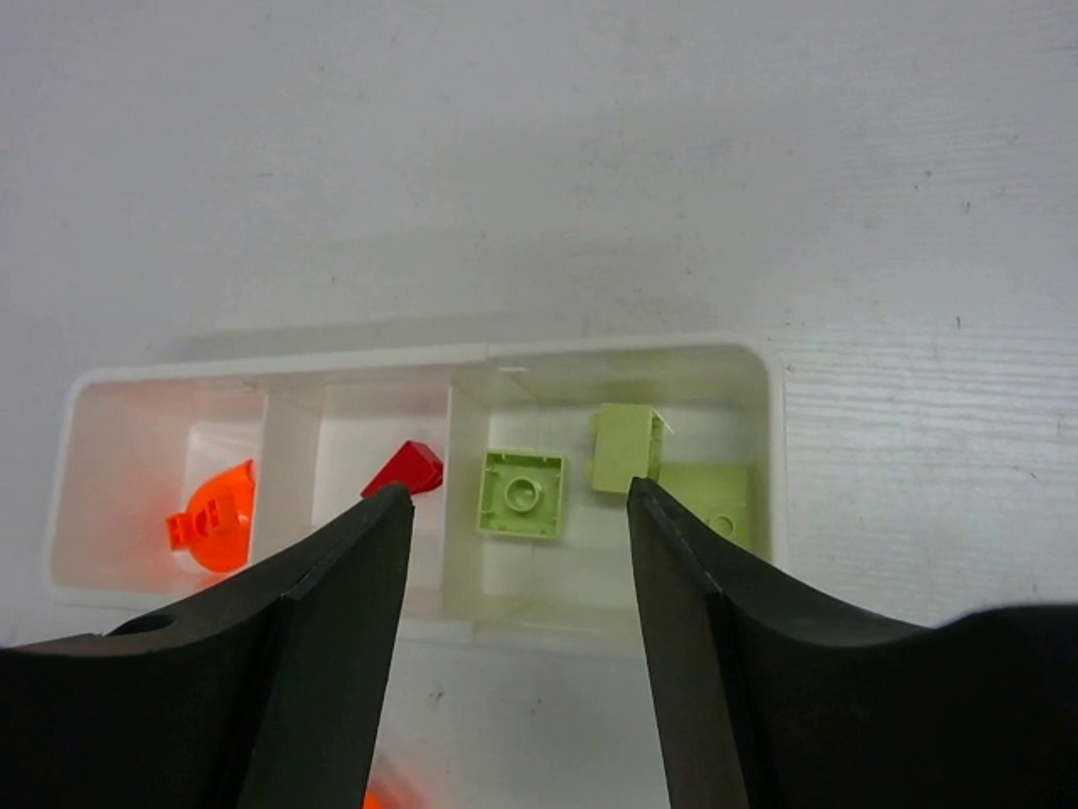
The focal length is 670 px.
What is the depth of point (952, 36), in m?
0.255
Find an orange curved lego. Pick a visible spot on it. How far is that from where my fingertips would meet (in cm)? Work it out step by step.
Where the fingertips would meet: pixel (518, 495), depth ~ 14.9 cm
Orange curved lego: pixel (211, 530), depth ~ 30.6 cm
Ahead = object depth - fingertip depth = 30.6 - 14.9 = 15.7 cm
Right of the fingertips ~ -14.8 cm
Down from the fingertips ~ 3.7 cm
Straight-line distance = sqrt(ahead**2 + right**2 + down**2) = sqrt(15.7**2 + (-14.8)**2 + 3.7**2) = 21.9 cm
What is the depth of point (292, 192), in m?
0.347
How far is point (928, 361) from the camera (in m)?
0.238
